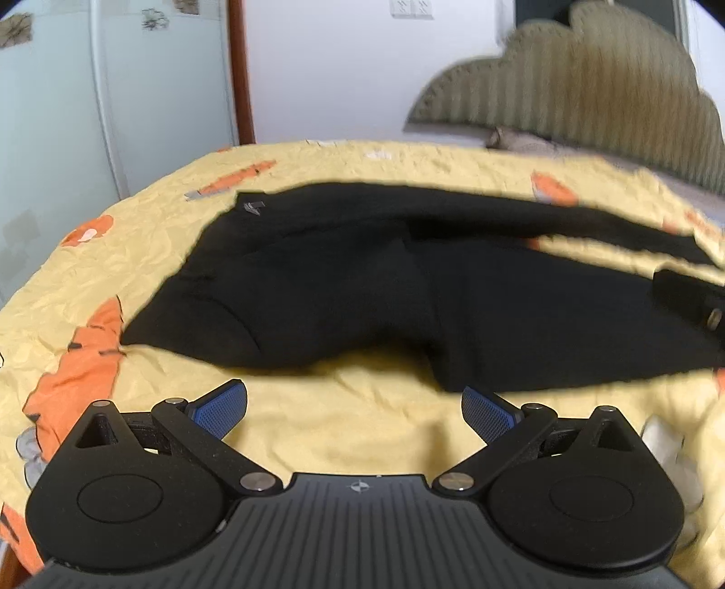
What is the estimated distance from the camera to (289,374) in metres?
0.20

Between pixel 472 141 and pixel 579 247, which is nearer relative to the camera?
pixel 579 247

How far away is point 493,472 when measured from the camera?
64 mm

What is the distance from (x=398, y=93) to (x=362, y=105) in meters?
0.17

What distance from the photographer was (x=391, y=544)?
0.146 feet

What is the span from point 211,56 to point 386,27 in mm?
734

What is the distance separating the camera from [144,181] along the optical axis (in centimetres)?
83.0

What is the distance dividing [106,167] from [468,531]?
1016 millimetres

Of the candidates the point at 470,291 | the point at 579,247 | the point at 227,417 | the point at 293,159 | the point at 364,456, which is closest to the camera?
the point at 227,417

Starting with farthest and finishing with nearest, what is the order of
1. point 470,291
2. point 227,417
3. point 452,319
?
1. point 470,291
2. point 452,319
3. point 227,417

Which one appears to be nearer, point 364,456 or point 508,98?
point 364,456

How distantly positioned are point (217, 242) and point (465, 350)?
0.807 ft

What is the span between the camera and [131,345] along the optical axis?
0.722ft

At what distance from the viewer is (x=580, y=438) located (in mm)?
70

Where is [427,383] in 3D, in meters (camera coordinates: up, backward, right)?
(-0.046, -0.197, 0.040)

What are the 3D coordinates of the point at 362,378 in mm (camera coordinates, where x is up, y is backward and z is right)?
(-44, -201, 1)

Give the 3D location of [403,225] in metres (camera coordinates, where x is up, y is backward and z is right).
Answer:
(0.077, -0.316, 0.040)

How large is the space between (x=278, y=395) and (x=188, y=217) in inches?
13.78

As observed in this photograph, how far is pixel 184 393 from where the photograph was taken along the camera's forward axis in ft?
0.62

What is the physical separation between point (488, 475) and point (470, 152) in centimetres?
77.9

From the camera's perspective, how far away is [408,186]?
39.4 centimetres

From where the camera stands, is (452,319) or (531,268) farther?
(531,268)

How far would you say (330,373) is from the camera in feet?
0.67
